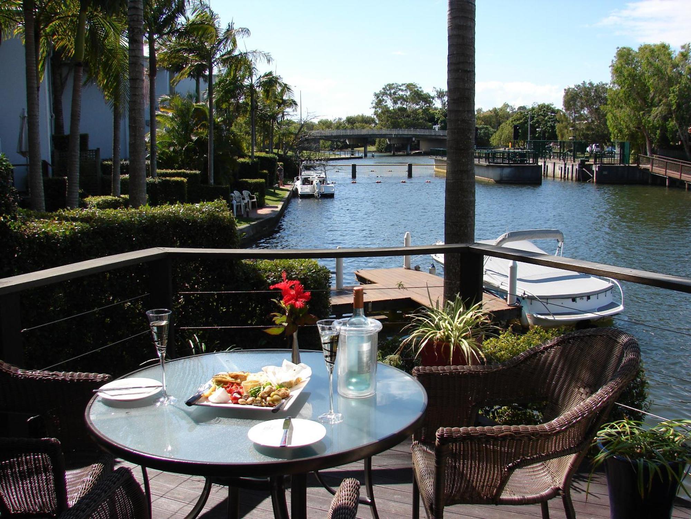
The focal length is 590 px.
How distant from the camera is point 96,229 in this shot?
19.3 ft

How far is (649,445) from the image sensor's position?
224 centimetres

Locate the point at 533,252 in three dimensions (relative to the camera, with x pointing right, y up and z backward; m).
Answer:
(1.12, 0.04, -3.54)

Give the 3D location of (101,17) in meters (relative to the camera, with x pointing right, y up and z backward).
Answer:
(-5.34, 5.30, -13.02)

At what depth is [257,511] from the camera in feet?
8.50

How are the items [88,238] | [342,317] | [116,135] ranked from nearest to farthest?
[88,238] < [342,317] < [116,135]

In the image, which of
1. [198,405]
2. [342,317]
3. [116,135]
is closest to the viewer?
[198,405]

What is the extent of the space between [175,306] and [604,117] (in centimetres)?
8383

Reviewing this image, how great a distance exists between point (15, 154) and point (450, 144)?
52.2 ft

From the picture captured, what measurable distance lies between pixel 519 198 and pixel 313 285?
38924 mm

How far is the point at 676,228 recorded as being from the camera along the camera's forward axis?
1090 inches

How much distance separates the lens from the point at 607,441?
7.80ft

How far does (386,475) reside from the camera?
2.91m

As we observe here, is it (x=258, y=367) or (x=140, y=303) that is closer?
(x=258, y=367)

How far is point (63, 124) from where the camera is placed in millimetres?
24984

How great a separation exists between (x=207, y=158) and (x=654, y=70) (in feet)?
145

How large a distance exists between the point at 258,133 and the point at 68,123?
26.9 metres

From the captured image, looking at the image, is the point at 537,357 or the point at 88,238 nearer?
the point at 537,357

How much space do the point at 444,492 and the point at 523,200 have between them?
139 feet

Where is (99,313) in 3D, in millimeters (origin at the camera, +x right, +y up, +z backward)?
(-2375, -522, -5738)

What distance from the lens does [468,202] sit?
5.11 m

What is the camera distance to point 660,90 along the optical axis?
52438mm
